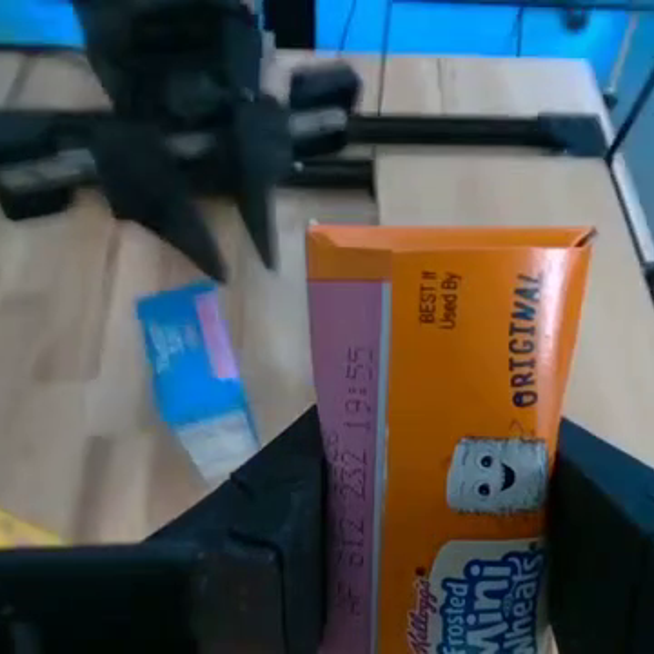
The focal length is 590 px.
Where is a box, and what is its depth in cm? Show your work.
Location: (451, 436)
Opposite edges: (324, 438), (556, 438)
Size in the image = 556 - 324 = 232 px
Actual size ≈ 3.1 cm
Distance = focal length * actual size / size in the image = 590 * 3.1 / 232 = 7.9 cm
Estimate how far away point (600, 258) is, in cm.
45.1
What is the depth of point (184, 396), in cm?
29.3
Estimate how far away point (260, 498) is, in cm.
6.9
